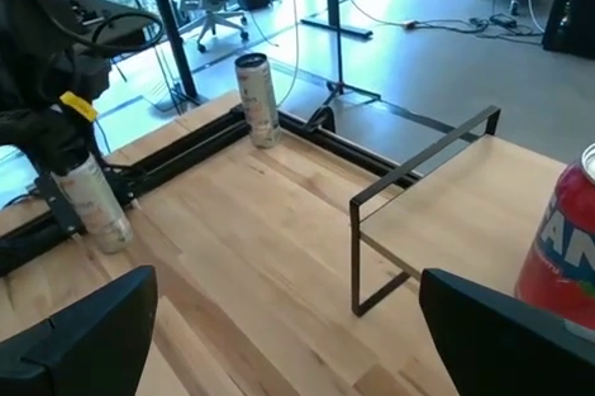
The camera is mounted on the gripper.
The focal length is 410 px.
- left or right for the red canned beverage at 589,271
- right
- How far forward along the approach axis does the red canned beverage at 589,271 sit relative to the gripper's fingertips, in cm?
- ~10 centimeters
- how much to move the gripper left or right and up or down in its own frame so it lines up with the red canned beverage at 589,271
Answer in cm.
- right by 17 centimeters / down by 5 centimeters
